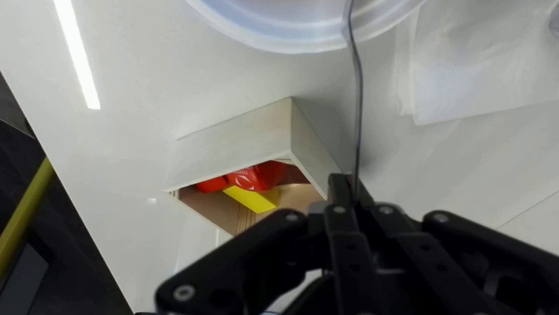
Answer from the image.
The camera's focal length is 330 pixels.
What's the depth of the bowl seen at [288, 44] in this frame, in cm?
25.0 centimeters

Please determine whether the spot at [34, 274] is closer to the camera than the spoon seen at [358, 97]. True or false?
false

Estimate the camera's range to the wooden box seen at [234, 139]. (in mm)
291 millimeters

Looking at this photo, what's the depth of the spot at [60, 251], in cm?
293.0 centimeters

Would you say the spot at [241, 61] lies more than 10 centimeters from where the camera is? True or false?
true

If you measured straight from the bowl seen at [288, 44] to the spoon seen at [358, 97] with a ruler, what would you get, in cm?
7.9 centimeters

